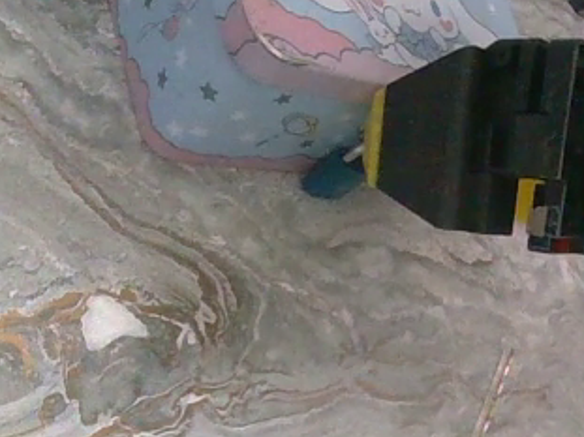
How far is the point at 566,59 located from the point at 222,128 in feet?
0.40

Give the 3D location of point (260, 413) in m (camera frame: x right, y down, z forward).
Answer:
(-0.012, 0.071, 0.269)

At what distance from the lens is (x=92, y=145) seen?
276mm

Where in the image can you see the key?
[487, 406]

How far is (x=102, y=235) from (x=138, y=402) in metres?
0.06

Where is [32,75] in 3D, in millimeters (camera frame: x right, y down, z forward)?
(-86, -47, 274)

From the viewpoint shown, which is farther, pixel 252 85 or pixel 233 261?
pixel 233 261

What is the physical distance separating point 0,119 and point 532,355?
0.28 meters

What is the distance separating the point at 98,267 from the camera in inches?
10.12

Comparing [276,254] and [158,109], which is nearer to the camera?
[158,109]

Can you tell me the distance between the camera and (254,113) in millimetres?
266

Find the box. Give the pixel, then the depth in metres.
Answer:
(263,17), 0.241 metres

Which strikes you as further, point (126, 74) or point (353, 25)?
point (126, 74)

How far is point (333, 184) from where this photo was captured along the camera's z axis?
314mm

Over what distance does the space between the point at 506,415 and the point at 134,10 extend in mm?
245

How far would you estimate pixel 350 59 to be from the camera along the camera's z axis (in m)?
0.26

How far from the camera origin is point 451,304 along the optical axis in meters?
0.36

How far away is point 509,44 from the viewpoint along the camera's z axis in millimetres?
232

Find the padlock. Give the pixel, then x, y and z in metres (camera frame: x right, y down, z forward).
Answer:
(329, 177), at (0.016, -0.017, 0.313)

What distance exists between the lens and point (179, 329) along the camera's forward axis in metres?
0.27
